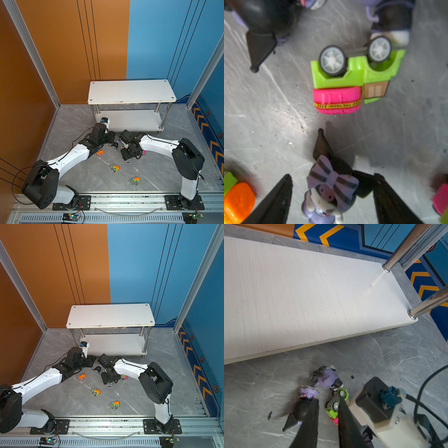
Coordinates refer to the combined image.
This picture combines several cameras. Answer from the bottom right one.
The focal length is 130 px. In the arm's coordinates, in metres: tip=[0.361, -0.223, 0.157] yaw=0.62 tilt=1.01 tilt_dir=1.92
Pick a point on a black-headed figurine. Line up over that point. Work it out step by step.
Black-headed figurine: at (303, 406)
Where the gripper would land: (295, 406)
Gap right in the picture: about 0.011 m
Gap up in the picture: about 0.000 m
Picture right, in the arm's axes = (cos(yaw), sin(yaw)) = (cos(0.62), sin(0.62)) = (0.814, 0.581)
Picture up, in the arm's axes = (-sin(yaw), cos(yaw)) = (-0.581, 0.814)
Move = gap right * picture right + gap up * picture up = 0.011 * (0.814, 0.581) + 0.000 * (-0.581, 0.814) = (0.009, 0.006) m
New position = tip + move = (0.361, -0.223) + (0.009, 0.006) = (0.370, -0.217) m
Distance to move = sqrt(0.009^2 + 0.006^2) = 0.011 m
Lined up before moving (within 0.02 m)? 0.011 < 0.02, so yes
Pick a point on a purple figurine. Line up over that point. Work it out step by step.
Purple figurine: at (327, 377)
Where the gripper would land: (295, 406)
Gap right in the picture: about 0.046 m
Gap up in the picture: about 0.039 m
Picture right, in the arm's axes = (cos(yaw), sin(yaw)) = (cos(0.62), sin(0.62)) = (0.814, 0.581)
Picture up, in the arm's axes = (-sin(yaw), cos(yaw)) = (-0.581, 0.814)
Move = gap right * picture right + gap up * picture up = 0.046 * (0.814, 0.581) + 0.039 * (-0.581, 0.814) = (0.015, 0.058) m
New position = tip + move = (0.361, -0.223) + (0.015, 0.058) = (0.376, -0.165) m
Distance to move = sqrt(0.015^2 + 0.058^2) = 0.060 m
Lined up before moving (within 0.02 m)? 0.060 >= 0.02, so no
